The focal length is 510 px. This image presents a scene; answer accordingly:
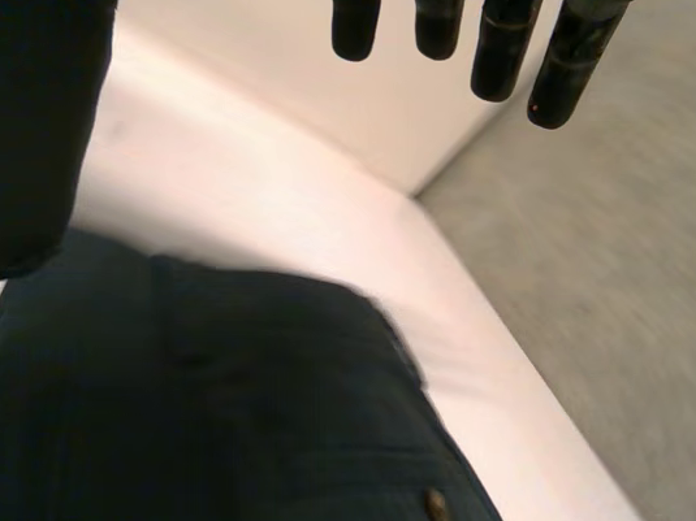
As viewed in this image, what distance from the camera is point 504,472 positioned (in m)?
0.432

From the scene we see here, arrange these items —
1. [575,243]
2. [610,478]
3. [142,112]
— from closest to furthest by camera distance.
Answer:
[142,112] → [610,478] → [575,243]

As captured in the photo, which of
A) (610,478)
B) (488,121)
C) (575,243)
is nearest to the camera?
(610,478)

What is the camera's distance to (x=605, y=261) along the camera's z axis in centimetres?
68.3

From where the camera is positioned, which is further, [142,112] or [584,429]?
[584,429]

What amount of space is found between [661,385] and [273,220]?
0.479m

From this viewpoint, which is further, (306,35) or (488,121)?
(488,121)

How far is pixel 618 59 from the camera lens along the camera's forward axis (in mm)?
764

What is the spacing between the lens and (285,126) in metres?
0.680

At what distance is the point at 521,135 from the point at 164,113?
59.4 cm

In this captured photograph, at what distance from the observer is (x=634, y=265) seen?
0.657 metres

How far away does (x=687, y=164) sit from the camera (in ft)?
2.130

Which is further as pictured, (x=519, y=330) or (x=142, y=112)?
(x=519, y=330)

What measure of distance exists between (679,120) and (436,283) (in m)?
0.392

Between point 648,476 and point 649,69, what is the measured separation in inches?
21.27

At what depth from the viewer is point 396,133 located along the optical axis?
83.2 centimetres

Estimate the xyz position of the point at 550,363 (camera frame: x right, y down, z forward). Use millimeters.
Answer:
(270, 136, 692)

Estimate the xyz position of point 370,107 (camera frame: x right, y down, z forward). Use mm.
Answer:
(33, -235, 776)

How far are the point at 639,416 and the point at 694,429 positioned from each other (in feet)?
0.176

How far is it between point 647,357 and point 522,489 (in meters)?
0.287

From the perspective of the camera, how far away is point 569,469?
20.91 inches

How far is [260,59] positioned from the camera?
654mm

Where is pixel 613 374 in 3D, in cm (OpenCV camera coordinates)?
(32.3, 13.9, 63.4)
